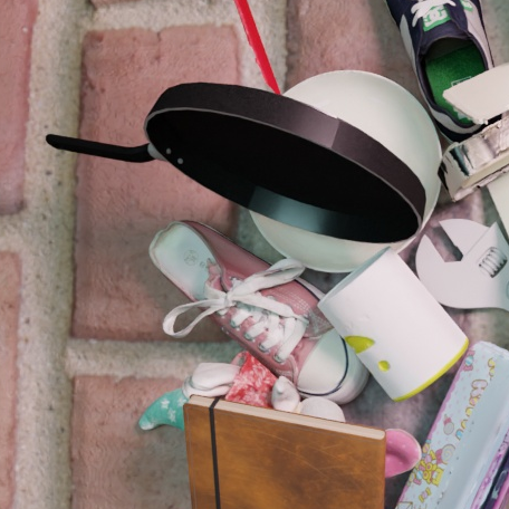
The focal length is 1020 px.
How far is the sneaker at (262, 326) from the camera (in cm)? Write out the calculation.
Edge pixels: (166, 226), (364, 386)
Physical size across the line of sight ≈ 22.4 cm
Size in the image = sqrt((364 - 166)^2 + (386 - 226)^2) = 255 px
Depth = focal length * physical size / size in the image = 1020 * 22.4 / 255 = 89.6 cm
